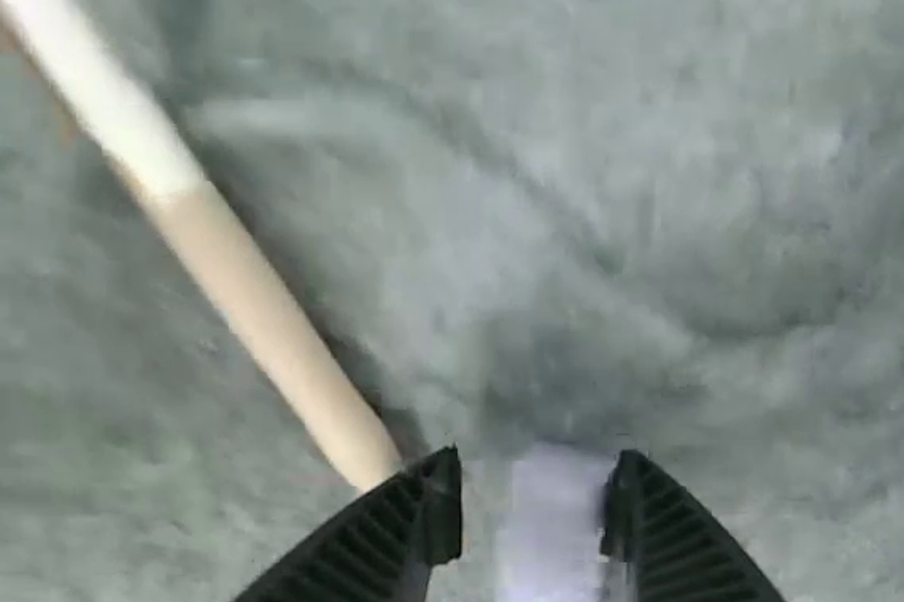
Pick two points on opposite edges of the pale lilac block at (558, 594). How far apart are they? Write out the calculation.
Physical span ≈ 2.0 cm
Edges: (494, 589), (600, 598)
Span in pixels = √((600 − 494)² + (598 − 589)²) = 106 px
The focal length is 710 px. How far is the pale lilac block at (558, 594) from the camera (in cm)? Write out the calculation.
Depth = focal length × physical span / span in pixels = 710 × 2.0 / 106 = 13.4 cm
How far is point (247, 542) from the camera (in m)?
0.141
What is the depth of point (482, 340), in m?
0.127
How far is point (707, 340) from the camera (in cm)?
12.5
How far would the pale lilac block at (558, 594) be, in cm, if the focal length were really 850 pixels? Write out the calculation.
Depth = focal length × physical span / span in pixels = 850 × 2.0 / 106 = 16.0 cm
